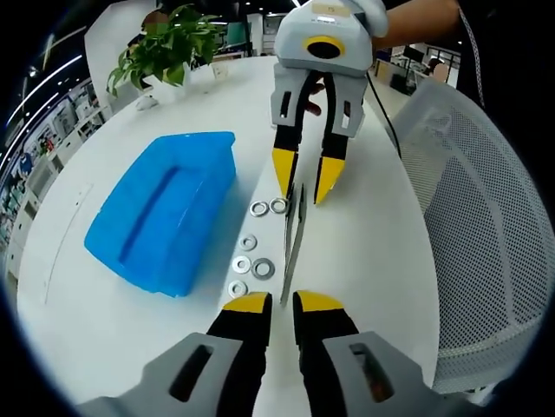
distance camera the spot at (323, 122)
[1] 29.7 centimeters [2] 54.2 centimeters
1

Does the gap between the lens and the spot at (278, 278) exceed 5.8 centimeters?
[1] Yes [2] No
1

Next: the spot at (226, 115) or the spot at (421, 310), which is closer to the camera?
[1] the spot at (226, 115) [2] the spot at (421, 310)
2

Compare the depth of the spot at (171, 182) and the spot at (283, 148). Which is farther?
[1] the spot at (171, 182) [2] the spot at (283, 148)
1

What is the distance between the spot at (278, 278) and the spot at (283, 148), measured point to point?
[1] 11.1 centimeters [2] 7.2 centimeters [3] 16.9 centimeters
1

What's the distance to the spot at (174, 254) from the camera position?
[1] 6.9 centimeters [2] 10.7 centimeters
2

how far apart the spot at (421, 310) and the spot at (323, 122)
[1] 31.5 centimeters [2] 18.6 centimeters [3] 89.9 centimeters [4] 53.2 centimeters
1

